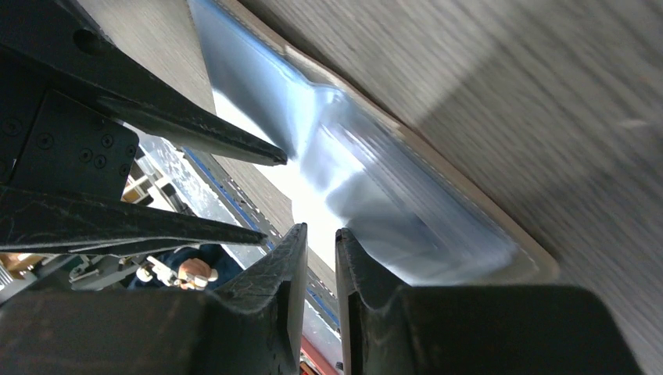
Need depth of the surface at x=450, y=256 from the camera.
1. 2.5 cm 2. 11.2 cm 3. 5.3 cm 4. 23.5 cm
2
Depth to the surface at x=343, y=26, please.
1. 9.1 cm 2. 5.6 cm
1
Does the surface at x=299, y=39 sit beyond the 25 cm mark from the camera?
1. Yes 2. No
2
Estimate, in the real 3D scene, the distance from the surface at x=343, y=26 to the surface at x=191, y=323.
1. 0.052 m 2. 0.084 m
2
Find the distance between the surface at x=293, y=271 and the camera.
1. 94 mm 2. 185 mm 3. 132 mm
1
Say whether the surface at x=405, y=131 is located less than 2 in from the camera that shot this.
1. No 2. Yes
1
